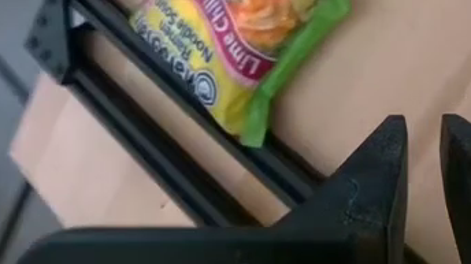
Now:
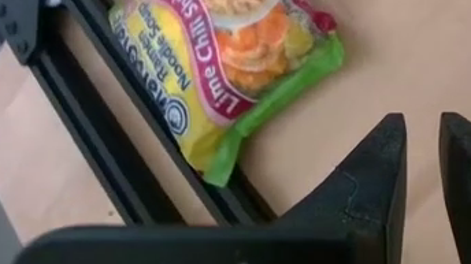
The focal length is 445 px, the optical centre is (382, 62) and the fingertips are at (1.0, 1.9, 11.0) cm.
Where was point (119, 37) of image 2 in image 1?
[142, 33]
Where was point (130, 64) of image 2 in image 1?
[156, 56]
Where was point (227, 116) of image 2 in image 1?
[252, 78]
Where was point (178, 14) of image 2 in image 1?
out of view
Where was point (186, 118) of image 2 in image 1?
[215, 86]
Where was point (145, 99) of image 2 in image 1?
[175, 86]
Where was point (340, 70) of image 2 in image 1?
[347, 17]
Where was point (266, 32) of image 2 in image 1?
out of view
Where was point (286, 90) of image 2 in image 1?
[302, 45]
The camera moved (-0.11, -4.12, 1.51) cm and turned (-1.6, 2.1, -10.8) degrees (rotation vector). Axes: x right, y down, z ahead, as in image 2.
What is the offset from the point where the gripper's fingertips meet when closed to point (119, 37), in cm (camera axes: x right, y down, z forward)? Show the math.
Match in image 1: (142, 33)
Lens distortion: small
Without the rotation = (142, 33) rotated by (1.6, -2.1, 10.8) degrees = (131, -27)
Disparity in y = -27 - 37 = -64 px
Pixels from centre = -27 - 62 = -89 px
Depth = (focal length * move down - pixels from centre * move ahead) / disparity = (445 * (-4.12) - (-89) * 1.51) / (-64) = (-1833.4 - (-134.39)) / (-64) = -1699.01 / (-64) = 26.5 cm
Right of the camera: about -15.8 cm
Down from the camera: about -1.5 cm
Offset = (right, down, depth) - fingertips = (-15.8, -1.5, 26.5) - (1.0, 1.9, 11.0) = (-16.8, -3.4, 15.5) cm
Between the fingers? no
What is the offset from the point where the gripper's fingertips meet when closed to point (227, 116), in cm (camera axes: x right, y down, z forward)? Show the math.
Match in image 1: (252, 78)
Lens distortion: small
Without the rotation = (252, 78) rotated by (1.6, -2.1, 10.8) degrees = (235, 39)
Disparity in y = 39 - 116 = -77 px
Pixels from centre = 39 - 62 = -23 px
Depth = (focal length * move down - pixels from centre * move ahead) / disparity = (445 * (-4.12) - (-23) * 1.51) / (-77) = (-1833.4 - (-34.73)) / (-77) = -1798.67 / (-77) = 23.4 cm
Right of the camera = (x - centre x) * depth / focal length = (227 - 382) * 23.4 / 445 = -8.2 cm
Down from the camera = (y - centre y) * depth / focal length = (116 - 62) * 23.4 / 445 = 2.8 cm
Offset = (right, down, depth) - fingertips = (-8.2, 2.8, 23.4) - (1.0, 1.9, 11.0) = (-9.2, 0.9, 12.4) cm
Between the fingers? no
